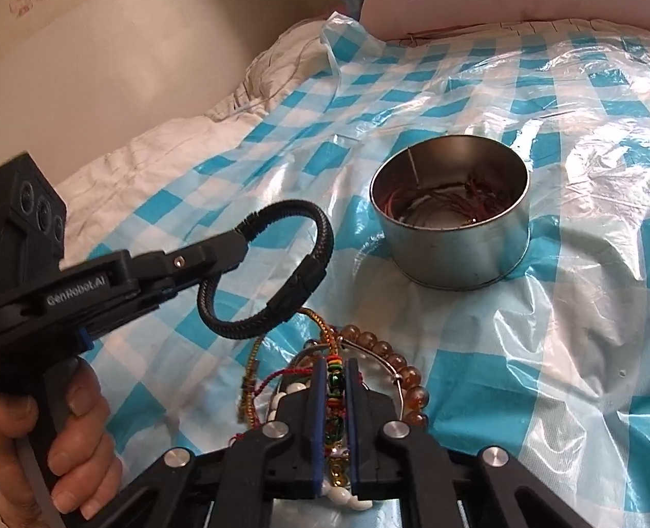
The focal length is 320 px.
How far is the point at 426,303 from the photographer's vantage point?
0.578 feet

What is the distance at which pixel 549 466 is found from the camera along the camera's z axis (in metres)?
0.077

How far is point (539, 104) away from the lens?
25.6 centimetres

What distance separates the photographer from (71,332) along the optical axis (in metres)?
0.099

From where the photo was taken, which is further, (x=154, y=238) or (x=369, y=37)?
(x=369, y=37)

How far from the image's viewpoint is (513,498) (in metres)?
0.043

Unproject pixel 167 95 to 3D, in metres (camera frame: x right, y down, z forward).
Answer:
(-0.423, -0.462, 0.686)

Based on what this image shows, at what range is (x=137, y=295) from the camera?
0.122 metres

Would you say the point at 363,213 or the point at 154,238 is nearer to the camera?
the point at 363,213

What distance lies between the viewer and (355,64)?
2.035 feet

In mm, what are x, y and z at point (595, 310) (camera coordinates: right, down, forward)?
(135, 20, 114)

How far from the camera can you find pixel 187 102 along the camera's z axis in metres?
0.731

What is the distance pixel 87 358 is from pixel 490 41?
88.4cm

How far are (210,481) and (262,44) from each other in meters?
1.140

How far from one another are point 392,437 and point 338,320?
12.7cm

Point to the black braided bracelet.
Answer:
(278, 277)

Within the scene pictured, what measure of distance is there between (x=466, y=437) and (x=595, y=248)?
0.129 meters

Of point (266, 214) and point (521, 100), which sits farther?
point (521, 100)
